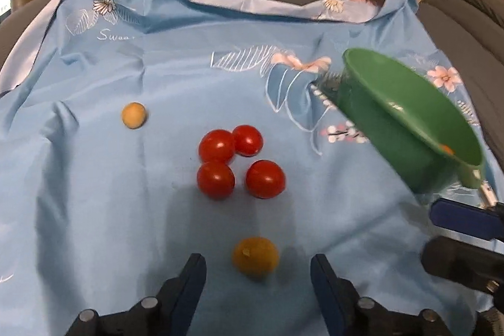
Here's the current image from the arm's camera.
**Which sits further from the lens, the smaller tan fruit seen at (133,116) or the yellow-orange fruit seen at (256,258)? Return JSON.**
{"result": "smaller tan fruit"}

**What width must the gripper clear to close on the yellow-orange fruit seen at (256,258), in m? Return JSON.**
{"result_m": 0.027}

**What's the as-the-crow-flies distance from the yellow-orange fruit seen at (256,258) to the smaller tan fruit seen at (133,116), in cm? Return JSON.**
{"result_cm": 17.5}

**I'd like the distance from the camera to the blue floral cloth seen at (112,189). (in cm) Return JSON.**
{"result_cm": 15.6}

